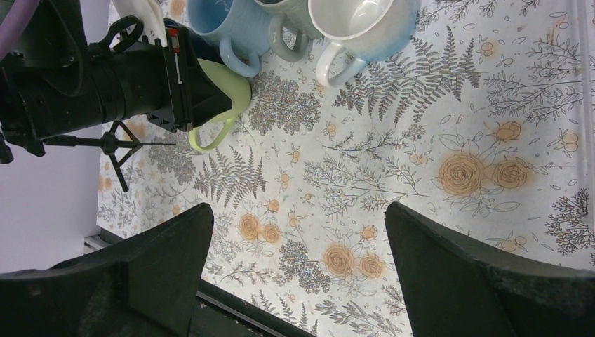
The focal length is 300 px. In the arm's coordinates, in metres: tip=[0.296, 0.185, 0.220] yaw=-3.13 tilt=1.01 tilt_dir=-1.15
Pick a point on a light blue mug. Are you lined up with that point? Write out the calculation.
Light blue mug: at (230, 22)
Where the gripper would land if lowered straight down: (407, 190)
Offset right in the image ≈ -0.180 m
Offset up in the image ≈ 0.198 m
Image right, in the arm's axes = (cos(yaw), sin(yaw)) = (cos(-3.13), sin(-3.13)) = (-1.000, -0.012)
Image up, in the arm's axes = (-sin(yaw), cos(yaw)) = (0.012, -1.000)
Move = offset right × image right + offset up × image up = -0.180 × (-1.000, -0.012) + 0.198 × (0.012, -1.000) = (0.182, -0.196) m
Target = tip + move = (0.296, 0.185) + (0.182, -0.196) = (0.478, -0.011) m
Length of the move = √(0.182² + (-0.196)²) = 0.267 m
Lined up (within 0.02 m)? 0.267 ≥ 0.02, so no
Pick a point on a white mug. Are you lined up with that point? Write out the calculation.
White mug: at (356, 22)
Where the gripper would land if lowered straight down: (407, 190)
Offset right in the image ≈ -0.055 m
Offset up in the image ≈ 0.198 m
Image right, in the arm's axes = (cos(yaw), sin(yaw)) = (cos(-3.13), sin(-3.13)) = (-1.000, -0.012)
Image up, in the arm's axes = (-sin(yaw), cos(yaw)) = (0.012, -1.000)
Move = offset right × image right + offset up × image up = -0.055 × (-1.000, -0.012) + 0.198 × (0.012, -1.000) = (0.057, -0.197) m
Target = tip + move = (0.296, 0.185) + (0.057, -0.197) = (0.353, -0.012) m
Length of the move = √(0.057² + (-0.197)²) = 0.205 m
Lined up (within 0.02 m)? 0.205 ≥ 0.02, so no
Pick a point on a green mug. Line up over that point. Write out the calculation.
Green mug: at (232, 83)
Where the gripper would land if lowered straight down: (407, 190)
Offset right in the image ≈ -0.197 m
Offset up in the image ≈ 0.134 m
Image right, in the arm's axes = (cos(yaw), sin(yaw)) = (cos(-3.13), sin(-3.13)) = (-1.000, -0.012)
Image up, in the arm's axes = (-sin(yaw), cos(yaw)) = (0.012, -1.000)
Move = offset right × image right + offset up × image up = -0.197 × (-1.000, -0.012) + 0.134 × (0.012, -1.000) = (0.199, -0.132) m
Target = tip + move = (0.296, 0.185) + (0.199, -0.132) = (0.495, 0.053) m
Length of the move = √(0.199² + (-0.132)²) = 0.239 m
Lined up before the move (within 0.02 m)? 0.239 ≥ 0.02, so no
